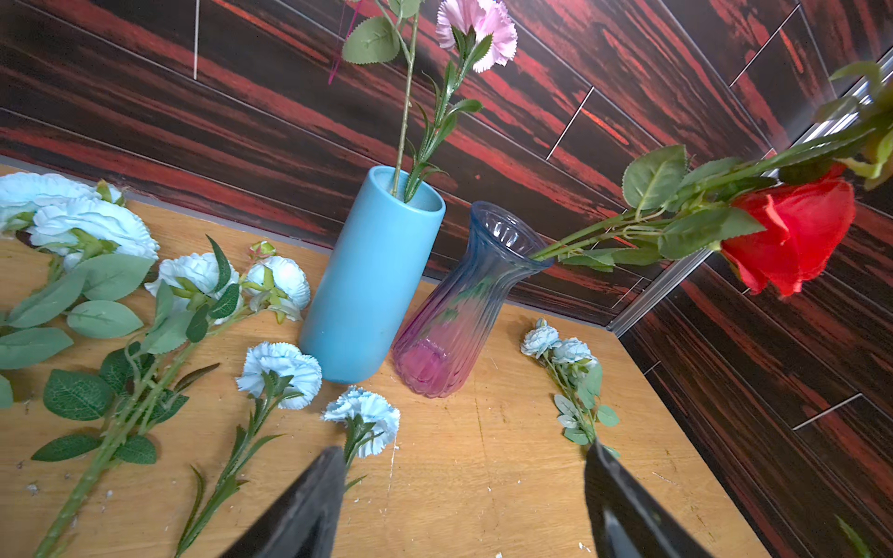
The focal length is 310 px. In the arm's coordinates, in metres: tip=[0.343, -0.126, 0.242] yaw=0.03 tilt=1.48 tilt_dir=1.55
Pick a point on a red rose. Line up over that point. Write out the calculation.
Red rose: at (807, 214)
Where the gripper would land: below the image
Offset right in the image ~ 0.152 m
Offset up in the image ~ 0.108 m
Image right, in the arm's axes = (cos(yaw), sin(yaw)) = (cos(0.03), sin(0.03)) = (1.000, 0.030)
Image up, in the arm's axes = (-sin(yaw), cos(yaw)) = (-0.030, 1.000)
Move = offset right * image right + offset up * image up = 0.152 * (1.000, 0.030) + 0.108 * (-0.030, 1.000) = (0.149, 0.113) m
Target = tip + move = (0.343, -0.126) + (0.149, 0.113) = (0.492, -0.013) m
Distance to move = sqrt(0.149**2 + 0.113**2) = 0.187 m
Lined up before moving (within 0.02 m)? 0.187 >= 0.02, so no
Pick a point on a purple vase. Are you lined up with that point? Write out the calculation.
Purple vase: at (435, 351)
Where the gripper would land: below the image
Offset right in the image ~ 0.057 m
Offset up in the image ~ 0.207 m
Image right, in the arm's axes = (cos(yaw), sin(yaw)) = (cos(0.03), sin(0.03)) = (1.000, 0.030)
Image up, in the arm's axes = (-sin(yaw), cos(yaw)) = (-0.030, 1.000)
Move = offset right * image right + offset up * image up = 0.057 * (1.000, 0.030) + 0.207 * (-0.030, 1.000) = (0.051, 0.209) m
Target = tip + move = (0.343, -0.126) + (0.051, 0.209) = (0.394, 0.083) m
Distance to move = sqrt(0.051**2 + 0.209**2) = 0.215 m
Lined up (within 0.02 m)? 0.215 >= 0.02, so no
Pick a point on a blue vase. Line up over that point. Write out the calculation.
Blue vase: at (389, 233)
Where the gripper would land: below the image
Offset right in the image ~ -0.042 m
Offset up in the image ~ 0.183 m
Image right, in the arm's axes = (cos(yaw), sin(yaw)) = (cos(0.03), sin(0.03)) = (1.000, 0.030)
Image up, in the arm's axes = (-sin(yaw), cos(yaw)) = (-0.030, 1.000)
Move = offset right * image right + offset up * image up = -0.042 * (1.000, 0.030) + 0.183 * (-0.030, 1.000) = (-0.047, 0.182) m
Target = tip + move = (0.343, -0.126) + (-0.047, 0.182) = (0.296, 0.056) m
Distance to move = sqrt((-0.047)**2 + 0.182**2) = 0.188 m
Lined up before moving (within 0.02 m)? 0.188 >= 0.02, so no
